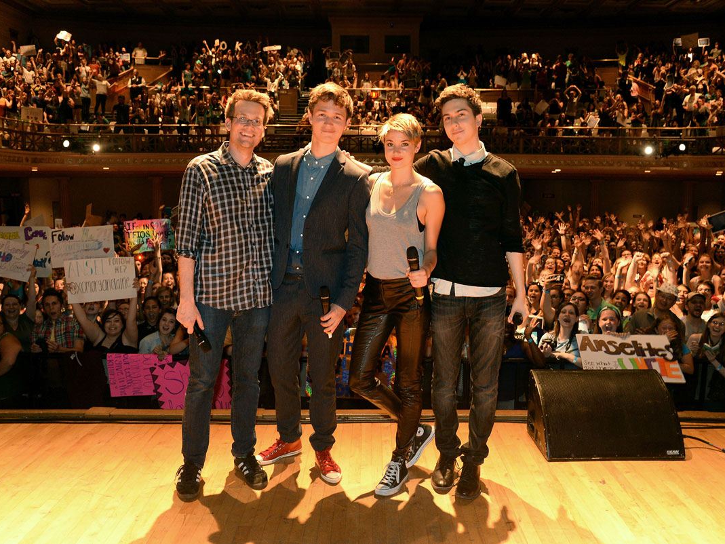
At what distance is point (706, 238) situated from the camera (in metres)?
8.48

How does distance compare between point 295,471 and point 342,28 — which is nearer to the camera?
point 295,471

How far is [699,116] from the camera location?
1567 centimetres

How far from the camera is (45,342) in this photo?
175 inches

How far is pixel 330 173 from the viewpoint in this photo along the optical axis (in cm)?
292

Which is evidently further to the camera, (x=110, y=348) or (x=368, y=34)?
(x=368, y=34)

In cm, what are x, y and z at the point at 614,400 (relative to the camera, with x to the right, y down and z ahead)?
(132, 67, 328)

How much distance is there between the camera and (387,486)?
2952 mm

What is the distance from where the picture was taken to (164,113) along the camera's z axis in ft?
54.0

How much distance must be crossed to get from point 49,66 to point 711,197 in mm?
19706

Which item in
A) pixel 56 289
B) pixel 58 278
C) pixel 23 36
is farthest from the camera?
pixel 23 36

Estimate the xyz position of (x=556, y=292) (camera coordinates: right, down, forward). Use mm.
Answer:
(1591, 170, 5155)

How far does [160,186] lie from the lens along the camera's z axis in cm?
1817

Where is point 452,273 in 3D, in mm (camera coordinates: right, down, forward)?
(413, 8, 2877)

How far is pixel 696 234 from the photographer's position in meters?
8.91

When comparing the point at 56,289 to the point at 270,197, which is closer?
the point at 270,197

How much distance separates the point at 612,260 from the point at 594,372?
6867 millimetres

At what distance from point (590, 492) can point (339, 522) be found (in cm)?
121

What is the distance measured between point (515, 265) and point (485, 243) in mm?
183

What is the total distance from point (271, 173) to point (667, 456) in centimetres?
248

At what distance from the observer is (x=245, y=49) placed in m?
20.9

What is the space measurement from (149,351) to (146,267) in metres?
2.89

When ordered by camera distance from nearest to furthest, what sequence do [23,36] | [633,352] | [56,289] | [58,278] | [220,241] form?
[220,241] < [633,352] < [56,289] < [58,278] < [23,36]
